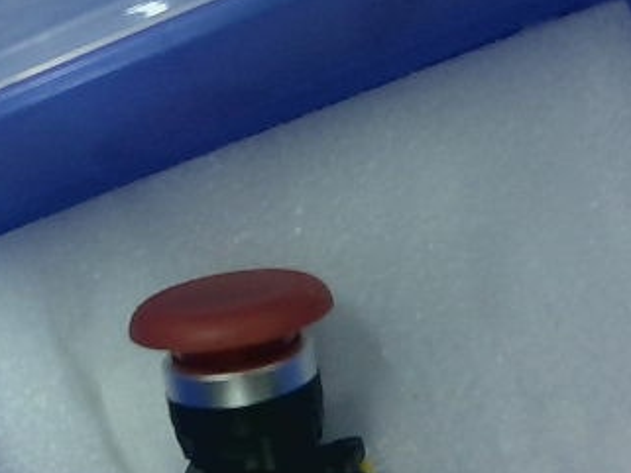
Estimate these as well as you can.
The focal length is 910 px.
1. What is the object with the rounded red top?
A push button
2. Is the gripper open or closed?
No gripper can be made out in the photo, so its state can't be told.
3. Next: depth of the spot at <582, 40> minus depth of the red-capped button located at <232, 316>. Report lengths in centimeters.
3.4
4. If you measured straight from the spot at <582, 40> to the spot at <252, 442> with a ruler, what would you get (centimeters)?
10.4
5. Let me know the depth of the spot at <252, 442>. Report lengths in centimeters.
16.3
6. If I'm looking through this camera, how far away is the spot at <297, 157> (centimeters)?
19.1
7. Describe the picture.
A red mushroom-shaped push button with a silver collar and black body lies on a pale grey-white surface, next to the edge of something blue.
